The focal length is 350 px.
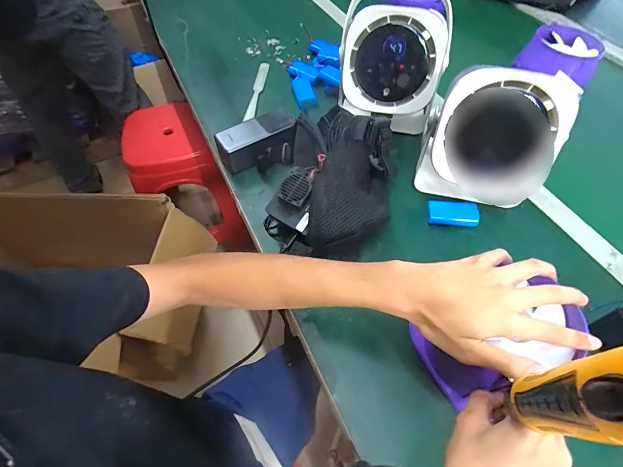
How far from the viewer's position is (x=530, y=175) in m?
0.444

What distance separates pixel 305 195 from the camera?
1.471 feet

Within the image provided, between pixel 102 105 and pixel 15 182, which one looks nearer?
pixel 102 105

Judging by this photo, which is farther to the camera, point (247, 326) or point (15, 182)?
point (15, 182)

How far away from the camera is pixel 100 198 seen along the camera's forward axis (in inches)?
36.77

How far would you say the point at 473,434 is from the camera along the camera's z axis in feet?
0.898

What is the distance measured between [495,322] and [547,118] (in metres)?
0.256

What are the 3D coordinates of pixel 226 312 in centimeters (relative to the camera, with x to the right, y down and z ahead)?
(-27.8, 25.9, 115.4)

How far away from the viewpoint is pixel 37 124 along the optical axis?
1.209 meters

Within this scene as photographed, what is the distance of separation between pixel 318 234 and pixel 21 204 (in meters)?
0.912

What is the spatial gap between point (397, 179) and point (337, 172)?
3.90 inches

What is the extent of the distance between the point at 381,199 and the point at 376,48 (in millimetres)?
217

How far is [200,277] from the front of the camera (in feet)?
1.188

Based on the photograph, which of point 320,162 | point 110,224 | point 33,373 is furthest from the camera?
point 110,224

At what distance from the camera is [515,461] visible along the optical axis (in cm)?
24.6

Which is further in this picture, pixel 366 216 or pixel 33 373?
pixel 366 216

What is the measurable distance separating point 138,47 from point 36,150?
0.536 meters

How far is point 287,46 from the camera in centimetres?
78.8

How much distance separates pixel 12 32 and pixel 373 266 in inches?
37.63

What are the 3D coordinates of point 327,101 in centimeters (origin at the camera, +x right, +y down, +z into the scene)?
(3.2, -25.9, 69.3)

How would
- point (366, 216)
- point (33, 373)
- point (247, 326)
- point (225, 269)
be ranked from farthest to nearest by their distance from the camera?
point (247, 326) > point (366, 216) > point (225, 269) > point (33, 373)

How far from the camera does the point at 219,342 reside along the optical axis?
1139mm

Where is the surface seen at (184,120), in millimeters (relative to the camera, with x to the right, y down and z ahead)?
(-362, -322, 1004)
